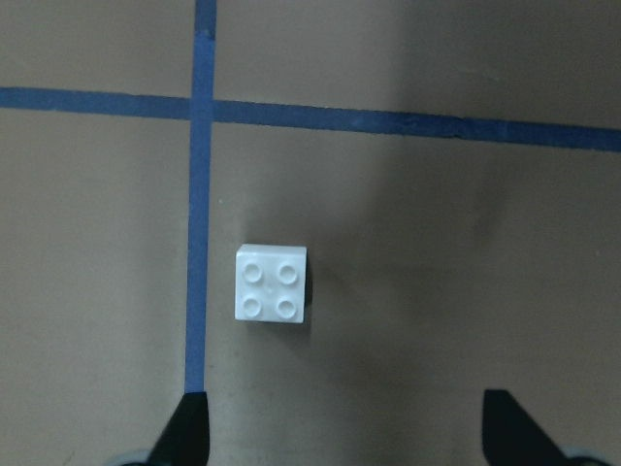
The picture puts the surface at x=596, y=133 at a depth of 0.212 metres.
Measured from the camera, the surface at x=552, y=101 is 0.211 metres away.
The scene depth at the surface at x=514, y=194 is 0.217 metres.
